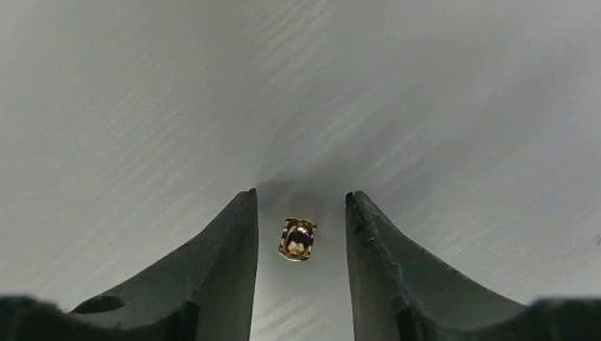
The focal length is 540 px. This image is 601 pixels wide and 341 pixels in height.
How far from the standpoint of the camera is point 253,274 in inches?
5.06

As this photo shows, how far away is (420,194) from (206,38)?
2.90 inches

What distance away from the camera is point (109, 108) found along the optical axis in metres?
0.154

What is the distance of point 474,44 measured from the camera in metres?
0.142

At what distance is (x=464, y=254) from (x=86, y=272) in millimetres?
112

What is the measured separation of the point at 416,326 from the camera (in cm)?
5.9

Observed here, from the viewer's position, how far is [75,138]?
0.516 ft

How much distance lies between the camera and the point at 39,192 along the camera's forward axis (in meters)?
0.162

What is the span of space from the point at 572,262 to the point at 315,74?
0.089 m

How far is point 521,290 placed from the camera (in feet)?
0.507

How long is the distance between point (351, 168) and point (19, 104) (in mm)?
98

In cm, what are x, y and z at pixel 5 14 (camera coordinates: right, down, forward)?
(-8.4, -4.5, 15.2)

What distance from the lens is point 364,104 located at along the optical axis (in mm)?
148

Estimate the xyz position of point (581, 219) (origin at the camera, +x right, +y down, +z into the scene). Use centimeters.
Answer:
(7.8, 1.3, 14.9)

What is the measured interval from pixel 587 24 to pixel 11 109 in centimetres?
16.2

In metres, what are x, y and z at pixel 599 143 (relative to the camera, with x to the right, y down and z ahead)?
(0.081, -0.007, 0.144)

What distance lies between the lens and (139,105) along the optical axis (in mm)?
154

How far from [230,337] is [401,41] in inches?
3.58
